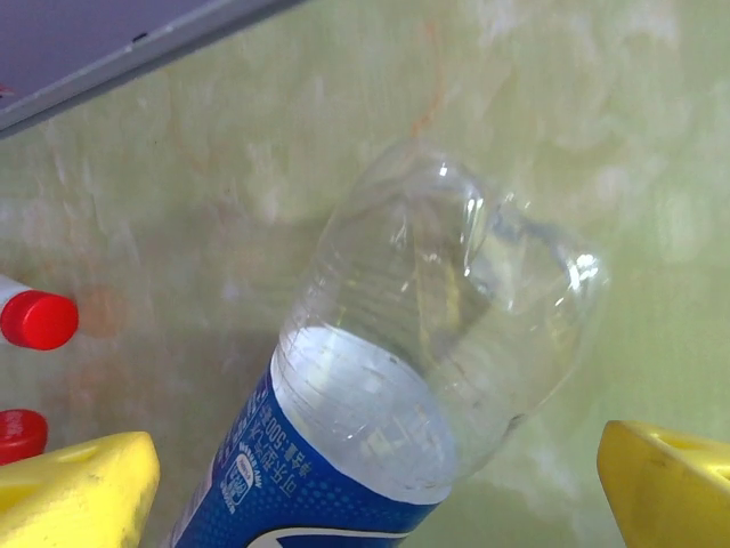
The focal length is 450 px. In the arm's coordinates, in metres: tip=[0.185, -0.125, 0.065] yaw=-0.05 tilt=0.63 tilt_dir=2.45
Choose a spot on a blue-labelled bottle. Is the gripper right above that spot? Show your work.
Blue-labelled bottle: at (441, 313)
Going straight down, the gripper lands at: (381, 445)
Gap right in the picture ≈ 0.001 m
Gap up in the picture ≈ 0.023 m
Picture right, in the arm's axes = (cos(yaw), sin(yaw)) = (cos(-0.05), sin(-0.05)) = (0.999, -0.050)
Picture up, in the arm's axes = (-sin(yaw), cos(yaw)) = (0.050, 0.999)
Move = gap right × picture right + gap up × picture up = 0.001 × (0.999, -0.050) + 0.023 × (0.050, 0.999) = (0.002, 0.023) m
Target = tip + move = (0.185, -0.125) + (0.002, 0.023) = (0.187, -0.102) m
Distance to move = √(0.002² + 0.023²) = 0.023 m
Lined up (within 0.02 m)? 0.023 ≥ 0.02, so no
